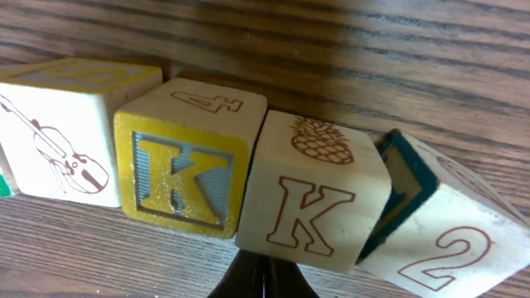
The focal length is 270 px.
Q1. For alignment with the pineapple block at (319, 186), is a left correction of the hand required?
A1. No.

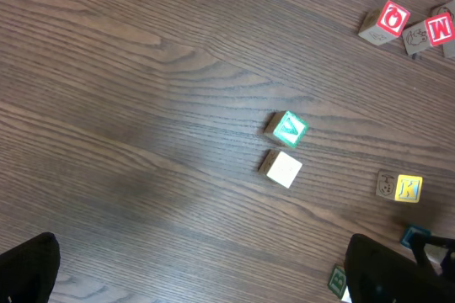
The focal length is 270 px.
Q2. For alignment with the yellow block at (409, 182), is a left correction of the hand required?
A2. No.

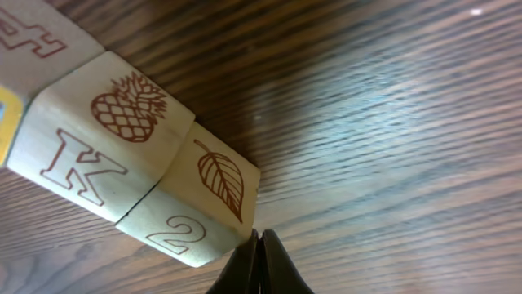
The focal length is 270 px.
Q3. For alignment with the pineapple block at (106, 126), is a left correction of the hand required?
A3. Yes.

